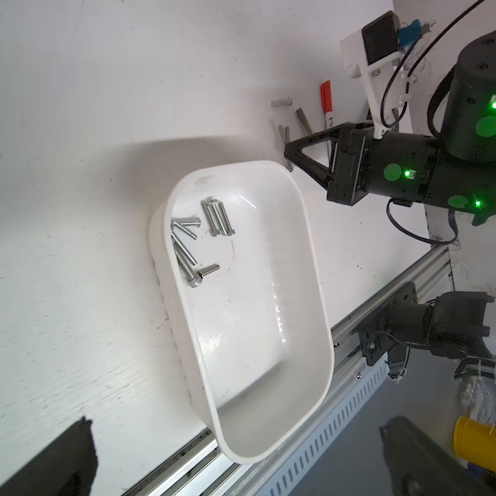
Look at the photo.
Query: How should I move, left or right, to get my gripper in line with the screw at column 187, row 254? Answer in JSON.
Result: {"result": "left"}
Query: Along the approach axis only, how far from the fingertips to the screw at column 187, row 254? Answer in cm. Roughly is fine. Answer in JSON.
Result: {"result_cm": 20}
